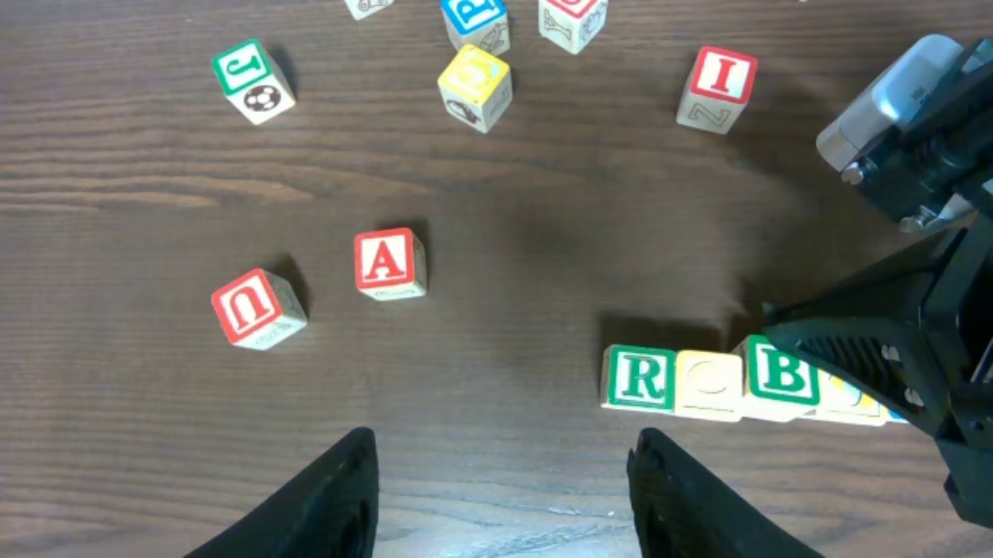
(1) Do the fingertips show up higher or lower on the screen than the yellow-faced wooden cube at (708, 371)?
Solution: lower
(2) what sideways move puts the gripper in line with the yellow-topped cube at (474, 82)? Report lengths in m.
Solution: left: 0.014 meters
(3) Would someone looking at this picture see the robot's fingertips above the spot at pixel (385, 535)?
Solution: yes
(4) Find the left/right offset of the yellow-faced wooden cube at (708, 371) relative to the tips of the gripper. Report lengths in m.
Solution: right: 0.096 meters
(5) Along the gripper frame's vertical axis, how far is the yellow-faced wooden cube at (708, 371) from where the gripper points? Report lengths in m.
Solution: down: 0.067 meters
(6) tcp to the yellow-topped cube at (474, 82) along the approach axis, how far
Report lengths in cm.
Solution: ~22.3 centimeters
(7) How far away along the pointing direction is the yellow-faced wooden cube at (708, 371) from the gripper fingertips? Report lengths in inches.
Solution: ~4.7 inches
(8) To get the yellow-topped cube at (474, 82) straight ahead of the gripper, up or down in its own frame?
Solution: up
